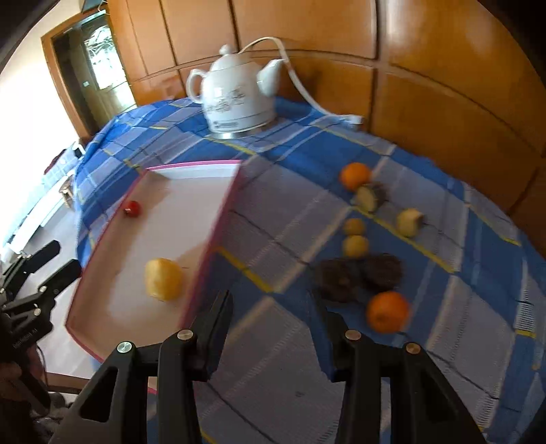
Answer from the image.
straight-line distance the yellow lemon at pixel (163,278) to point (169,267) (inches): 0.5
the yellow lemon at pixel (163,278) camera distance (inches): 7.5
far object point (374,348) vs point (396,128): point (396,128)
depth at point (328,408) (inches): 5.3
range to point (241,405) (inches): 5.6
